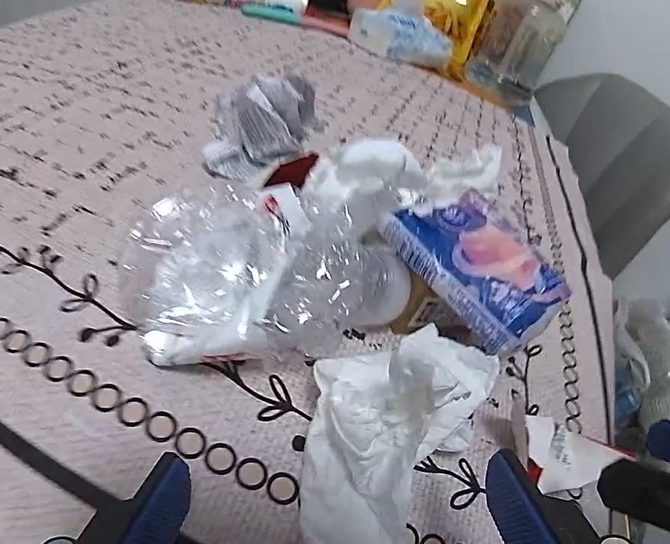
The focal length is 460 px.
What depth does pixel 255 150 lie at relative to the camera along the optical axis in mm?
253

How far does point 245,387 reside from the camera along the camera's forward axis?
0.156 metres

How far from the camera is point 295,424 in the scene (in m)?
0.152

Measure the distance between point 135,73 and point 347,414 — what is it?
13.36 inches

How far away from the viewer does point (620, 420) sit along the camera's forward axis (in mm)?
912

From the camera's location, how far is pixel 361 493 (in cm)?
12.4

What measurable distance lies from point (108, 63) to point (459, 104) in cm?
40.2

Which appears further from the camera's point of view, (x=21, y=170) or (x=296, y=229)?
(x=21, y=170)

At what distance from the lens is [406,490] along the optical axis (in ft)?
0.413

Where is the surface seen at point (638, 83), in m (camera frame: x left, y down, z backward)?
(-0.719, -0.482, -0.874)

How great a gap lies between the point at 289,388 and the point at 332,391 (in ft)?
0.108

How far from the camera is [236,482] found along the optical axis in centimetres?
12.9

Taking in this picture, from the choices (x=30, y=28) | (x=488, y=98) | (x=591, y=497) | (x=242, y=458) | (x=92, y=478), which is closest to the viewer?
(x=92, y=478)

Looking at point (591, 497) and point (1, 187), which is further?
point (1, 187)

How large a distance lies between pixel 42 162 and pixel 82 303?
115mm

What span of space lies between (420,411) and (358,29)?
61.4 centimetres

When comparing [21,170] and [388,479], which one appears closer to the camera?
[388,479]

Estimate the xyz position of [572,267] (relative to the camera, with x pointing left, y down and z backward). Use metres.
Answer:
(-0.177, -0.008, -0.315)

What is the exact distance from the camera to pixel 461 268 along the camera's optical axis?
16.6cm

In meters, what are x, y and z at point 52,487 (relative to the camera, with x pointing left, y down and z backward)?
(0.084, 0.060, -0.107)

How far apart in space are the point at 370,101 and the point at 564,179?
0.784ft

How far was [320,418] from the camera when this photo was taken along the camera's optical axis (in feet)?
0.454

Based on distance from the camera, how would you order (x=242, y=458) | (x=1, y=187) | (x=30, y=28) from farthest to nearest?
(x=30, y=28) > (x=1, y=187) > (x=242, y=458)
